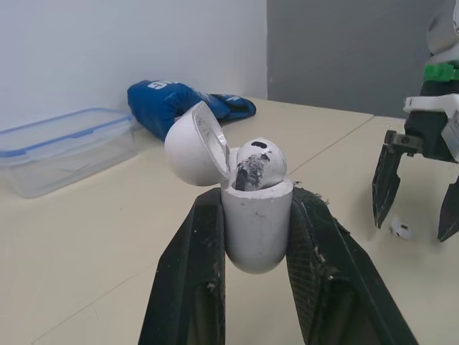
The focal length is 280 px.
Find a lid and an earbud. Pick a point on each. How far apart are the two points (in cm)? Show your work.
Lid: pixel (50, 129), depth: about 49.1 cm
Earbud: pixel (262, 165), depth: about 7.5 cm
Difference in the image plane: about 33.8 cm
Depth difference = 49.1 - 7.5 = 41.6 cm
Straight-line distance = sqrt(difference in the image plane^2 + depth difference^2) = sqrt(33.8^2 + 41.6^2) = 53.6 cm
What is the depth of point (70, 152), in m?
0.430
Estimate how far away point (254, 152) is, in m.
0.077
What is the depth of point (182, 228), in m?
0.069
